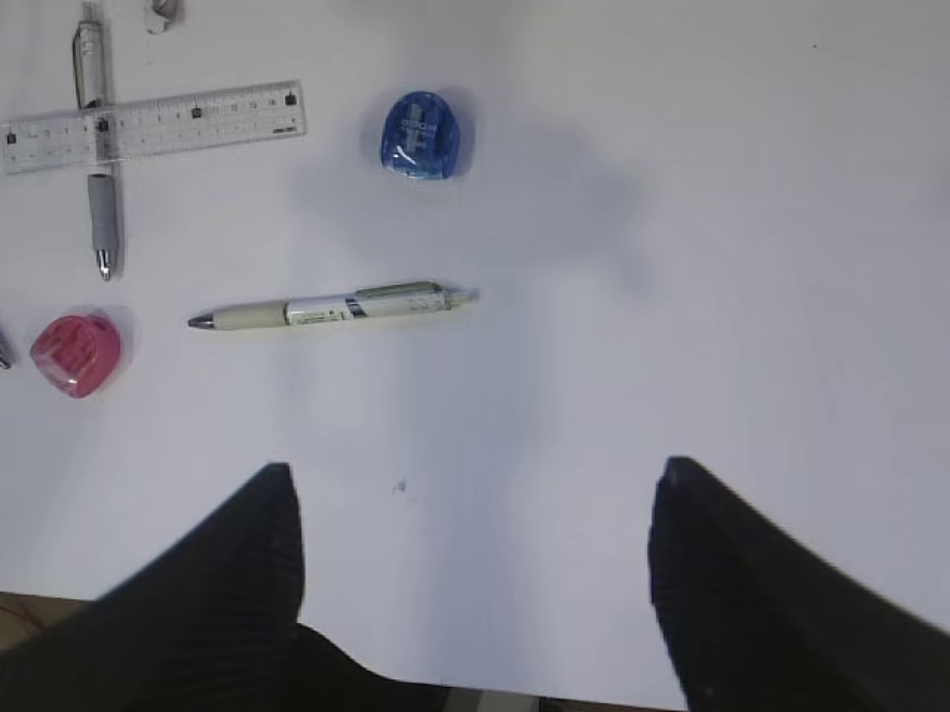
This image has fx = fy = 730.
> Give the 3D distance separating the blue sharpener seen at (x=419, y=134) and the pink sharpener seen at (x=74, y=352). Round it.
It comes to 0.21 meters.
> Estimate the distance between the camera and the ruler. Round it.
Its depth is about 0.39 meters.
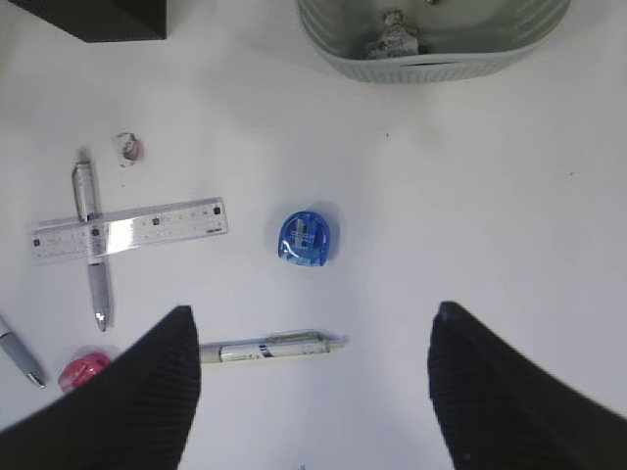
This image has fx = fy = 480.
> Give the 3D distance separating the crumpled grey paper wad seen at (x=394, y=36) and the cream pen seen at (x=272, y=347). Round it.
It comes to 0.24 meters.
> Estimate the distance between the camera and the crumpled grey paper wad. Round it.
Its depth is about 0.34 meters.
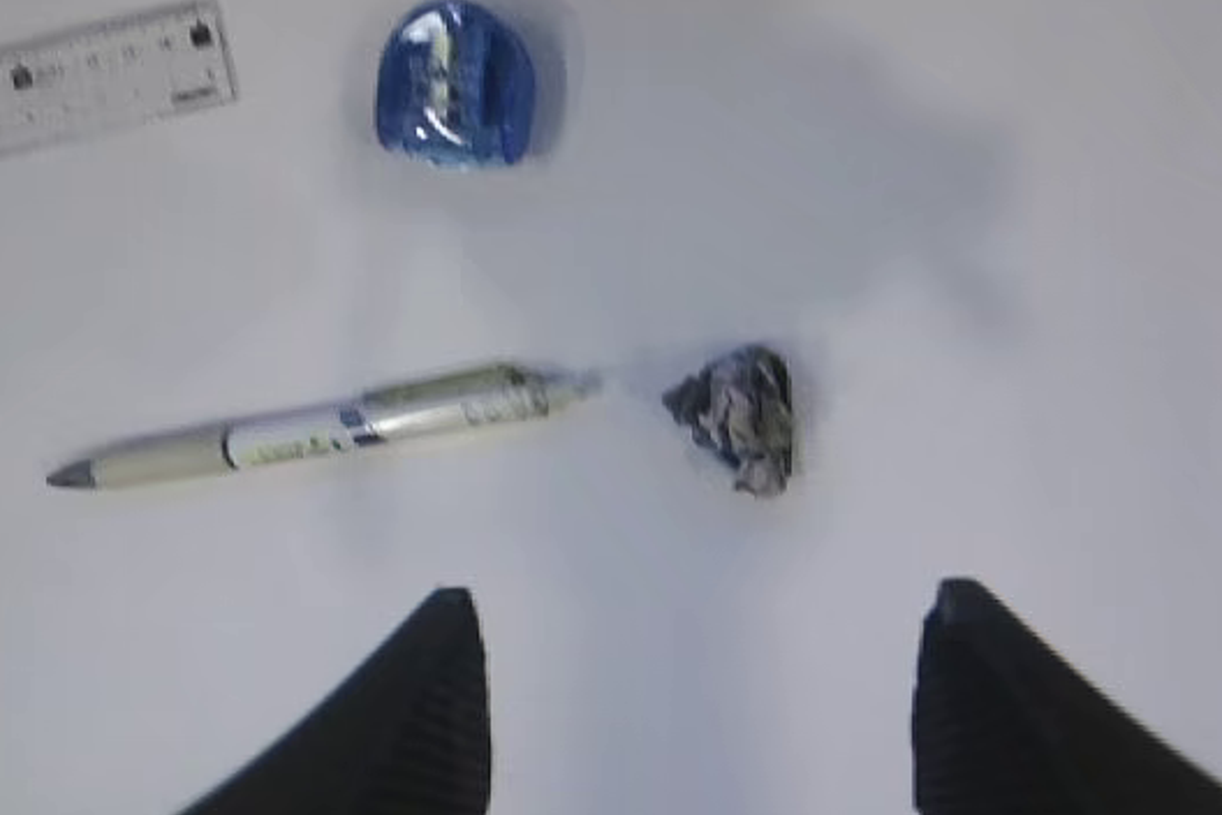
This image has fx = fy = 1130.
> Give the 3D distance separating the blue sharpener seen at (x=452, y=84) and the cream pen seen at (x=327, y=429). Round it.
It comes to 0.09 meters.
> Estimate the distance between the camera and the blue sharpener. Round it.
Its depth is about 0.27 meters.
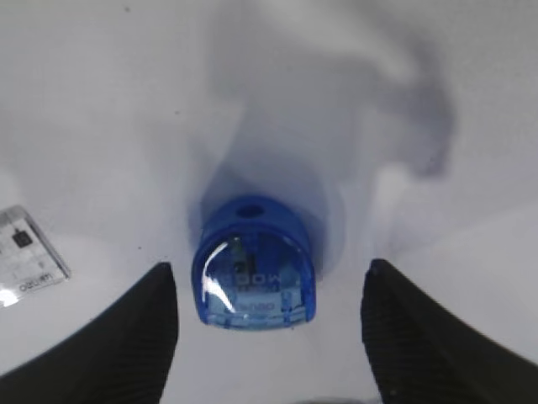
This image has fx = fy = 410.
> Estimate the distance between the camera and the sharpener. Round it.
Its depth is about 0.12 meters.
